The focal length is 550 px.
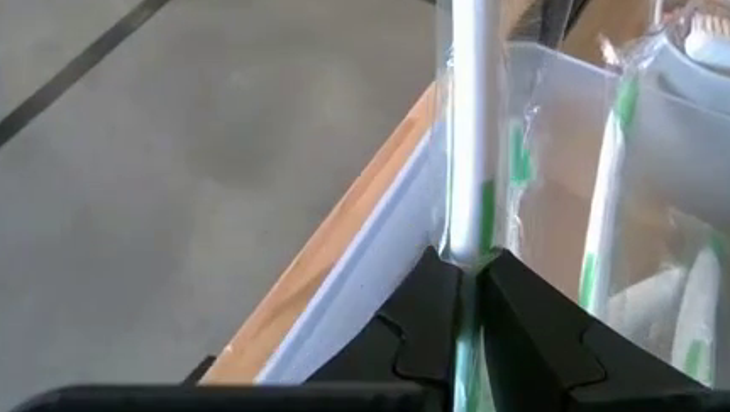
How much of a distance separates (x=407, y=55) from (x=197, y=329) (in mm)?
843

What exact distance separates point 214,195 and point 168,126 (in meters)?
0.265

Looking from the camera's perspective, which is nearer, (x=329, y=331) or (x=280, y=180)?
(x=329, y=331)

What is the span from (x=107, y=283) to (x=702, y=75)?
1.278 metres

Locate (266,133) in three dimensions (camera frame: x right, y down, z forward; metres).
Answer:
(-0.239, -0.181, 1.380)

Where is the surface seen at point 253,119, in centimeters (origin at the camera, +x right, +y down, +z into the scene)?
(-27.8, -21.8, 140.7)

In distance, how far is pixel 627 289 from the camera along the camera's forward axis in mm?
188

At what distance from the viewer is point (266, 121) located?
55.04 inches

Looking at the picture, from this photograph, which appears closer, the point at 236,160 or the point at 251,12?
the point at 236,160

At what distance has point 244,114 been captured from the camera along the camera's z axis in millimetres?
1421

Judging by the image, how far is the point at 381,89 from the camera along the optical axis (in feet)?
4.584

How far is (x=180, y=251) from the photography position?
4.108 feet

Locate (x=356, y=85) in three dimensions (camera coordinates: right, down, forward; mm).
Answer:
(-19, -310, 1415)

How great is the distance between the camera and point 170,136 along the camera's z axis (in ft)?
4.658

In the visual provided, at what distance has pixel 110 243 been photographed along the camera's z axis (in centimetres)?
128.9

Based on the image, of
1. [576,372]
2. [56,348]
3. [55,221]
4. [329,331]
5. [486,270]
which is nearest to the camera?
[576,372]

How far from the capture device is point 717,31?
6.10 inches

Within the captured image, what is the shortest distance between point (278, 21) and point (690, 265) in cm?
153.6

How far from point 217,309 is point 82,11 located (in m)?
1.114

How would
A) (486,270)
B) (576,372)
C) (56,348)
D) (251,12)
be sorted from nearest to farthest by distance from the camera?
(576,372) → (486,270) → (56,348) → (251,12)

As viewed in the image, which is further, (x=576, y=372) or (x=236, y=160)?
(x=236, y=160)

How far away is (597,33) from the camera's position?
0.267m

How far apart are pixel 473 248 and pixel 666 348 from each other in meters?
0.104
